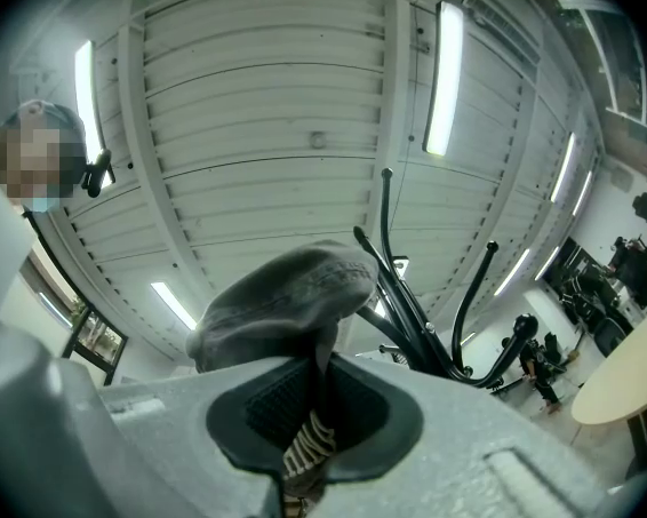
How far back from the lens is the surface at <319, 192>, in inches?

59.1 inches from the camera.

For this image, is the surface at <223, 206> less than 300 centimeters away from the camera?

Yes

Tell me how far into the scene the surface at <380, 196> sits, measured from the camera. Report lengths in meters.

It's roughly 1.413 meters from the lens.

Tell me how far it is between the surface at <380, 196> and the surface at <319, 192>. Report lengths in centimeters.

Looks like 53.0 centimeters.

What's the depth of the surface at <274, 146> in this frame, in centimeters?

Close to 120.8 centimeters.

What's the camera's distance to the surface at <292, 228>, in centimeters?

I'd say 167.9 centimeters.

